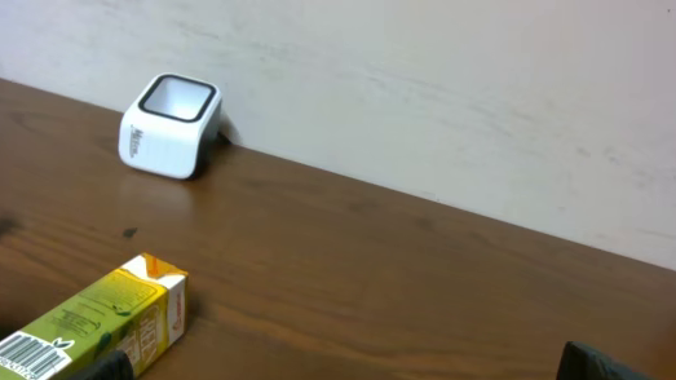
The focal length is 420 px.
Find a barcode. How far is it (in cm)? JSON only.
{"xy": [25, 354], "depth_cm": 19.6}
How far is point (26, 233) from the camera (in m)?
0.349
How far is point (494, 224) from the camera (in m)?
0.614
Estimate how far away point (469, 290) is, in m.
0.448
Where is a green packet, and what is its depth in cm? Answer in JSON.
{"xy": [126, 316], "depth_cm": 23.1}
